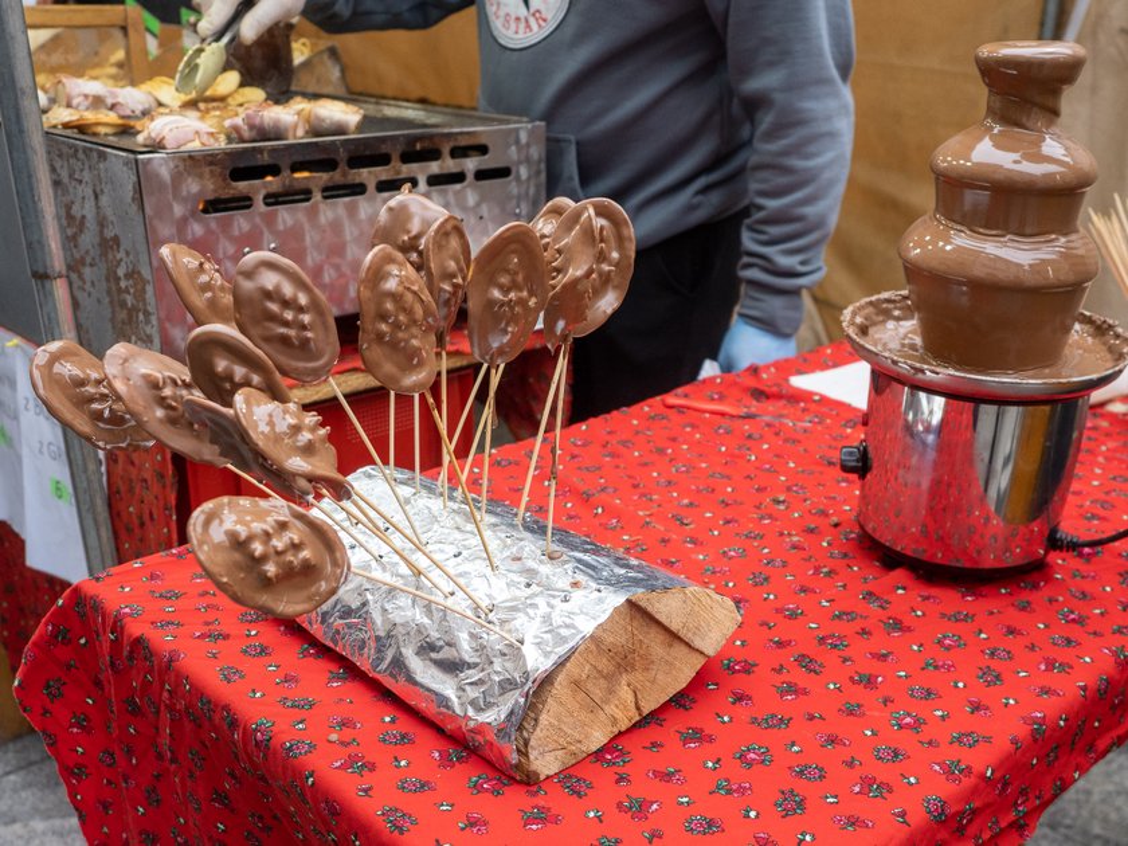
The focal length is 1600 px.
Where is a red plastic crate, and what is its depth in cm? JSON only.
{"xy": [352, 441], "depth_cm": 166.9}
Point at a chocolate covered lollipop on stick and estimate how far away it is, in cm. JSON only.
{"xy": [582, 300], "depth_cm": 106.0}
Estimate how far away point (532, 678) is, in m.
0.948
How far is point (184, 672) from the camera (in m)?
1.043
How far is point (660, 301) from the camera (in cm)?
189.0
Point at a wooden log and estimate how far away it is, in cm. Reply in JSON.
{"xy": [621, 676], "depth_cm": 98.5}
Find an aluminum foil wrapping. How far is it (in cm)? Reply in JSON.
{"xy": [453, 642], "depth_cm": 98.7}
